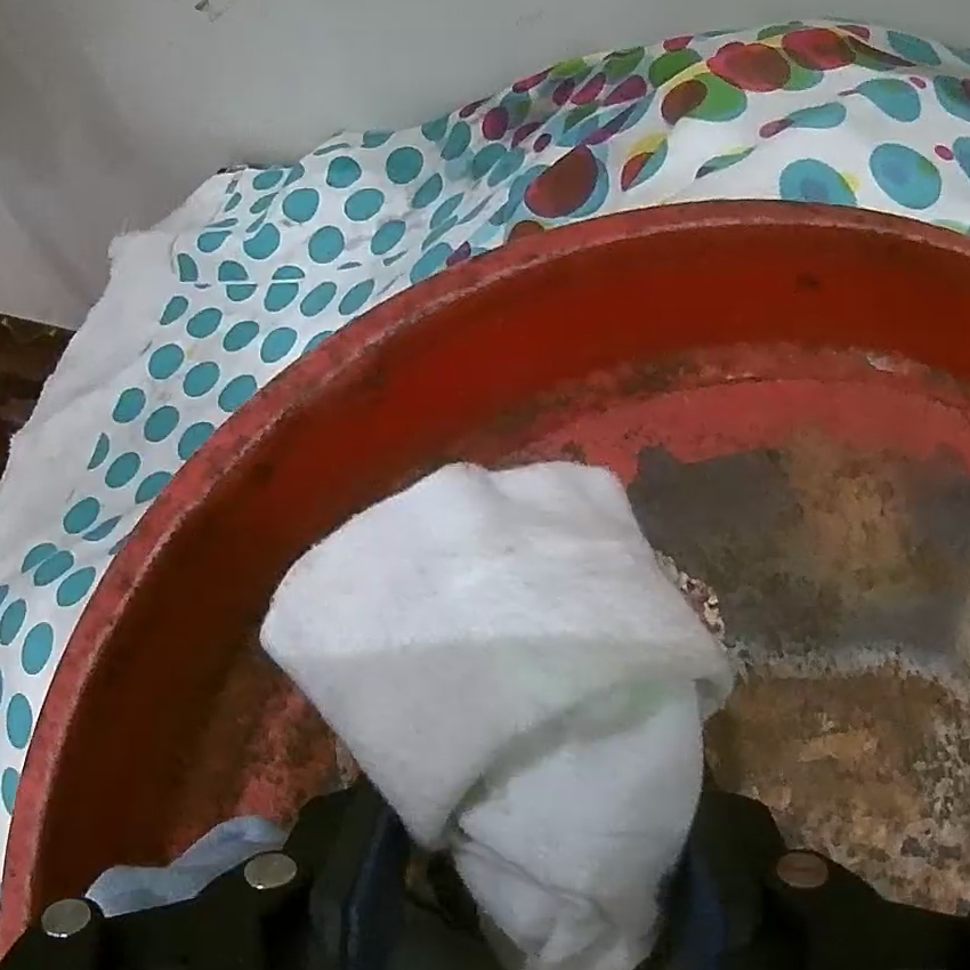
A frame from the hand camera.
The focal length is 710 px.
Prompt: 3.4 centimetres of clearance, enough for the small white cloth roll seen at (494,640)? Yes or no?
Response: no

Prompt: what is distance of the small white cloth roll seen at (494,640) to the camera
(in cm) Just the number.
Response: 9.2

